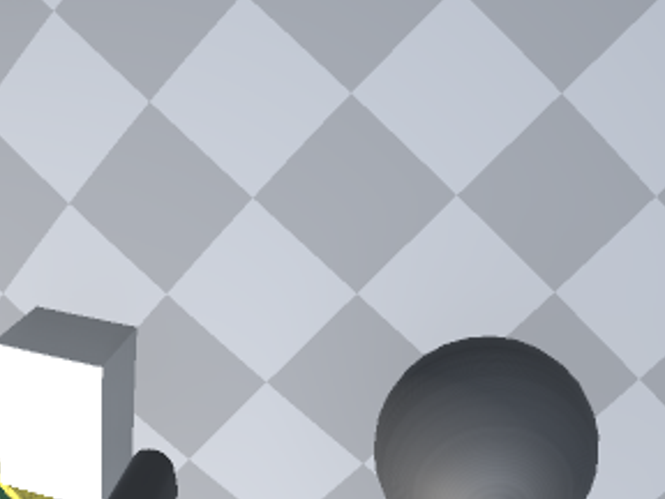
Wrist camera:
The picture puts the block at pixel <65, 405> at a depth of 197 mm.
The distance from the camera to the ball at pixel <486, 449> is 161 mm.
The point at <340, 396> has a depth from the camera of 219 mm.
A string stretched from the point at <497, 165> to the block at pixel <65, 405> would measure 130 mm.
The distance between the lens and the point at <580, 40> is 185 mm.
